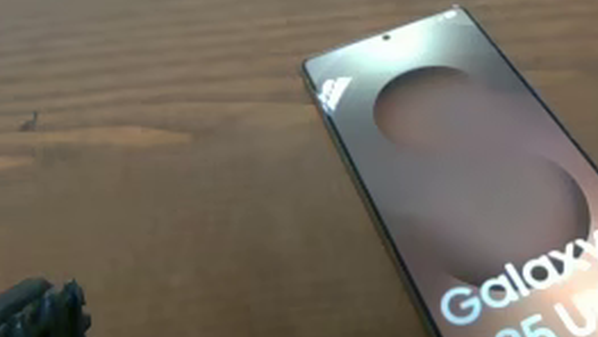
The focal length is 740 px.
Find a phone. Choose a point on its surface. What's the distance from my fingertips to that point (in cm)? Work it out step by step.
Where the fingertips would meet: pixel (394, 324), depth ≈ 9.5 cm
Phone: pixel (549, 288), depth ≈ 22.7 cm
Ahead = object depth - fingertip depth = 22.7 - 9.5 = 13.2 cm
Right of the fingertips ≈ 4.6 cm
Down from the fingertips ≈ 3.6 cm
Straight-line distance = √(ahead² + right² + down²) = √(13.2² + 4.6² + 3.6²) = 14.4 cm
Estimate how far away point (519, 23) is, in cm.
33.2
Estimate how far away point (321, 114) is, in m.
0.295
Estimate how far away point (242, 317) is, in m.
0.232
